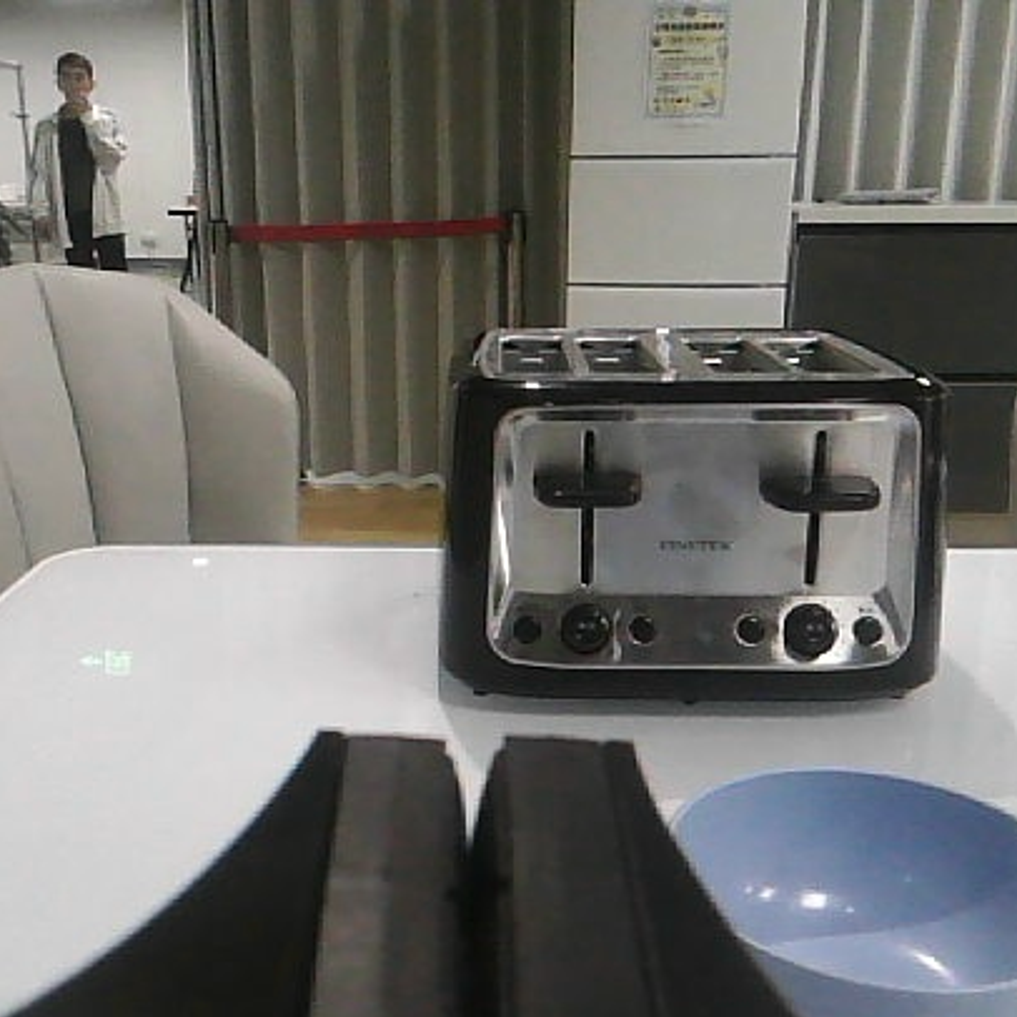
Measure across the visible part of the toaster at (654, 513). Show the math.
Actual size ≈ 24.8 cm
Edge pixels: (445, 510), (941, 518)
Apparent size = √((941 - 445)² + (518 - 510)²) = 496 px
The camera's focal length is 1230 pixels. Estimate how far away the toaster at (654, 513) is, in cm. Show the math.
Distance = focal length × actual size / apparent size = 1230 × 24.8 / 496 = 61.5 cm
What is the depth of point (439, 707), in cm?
65.4
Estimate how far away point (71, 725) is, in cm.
63.8
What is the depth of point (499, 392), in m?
0.61
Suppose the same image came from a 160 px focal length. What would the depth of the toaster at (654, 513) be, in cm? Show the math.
Distance = focal length × actual size / apparent size = 160 × 24.8 / 496 = 8.0 cm
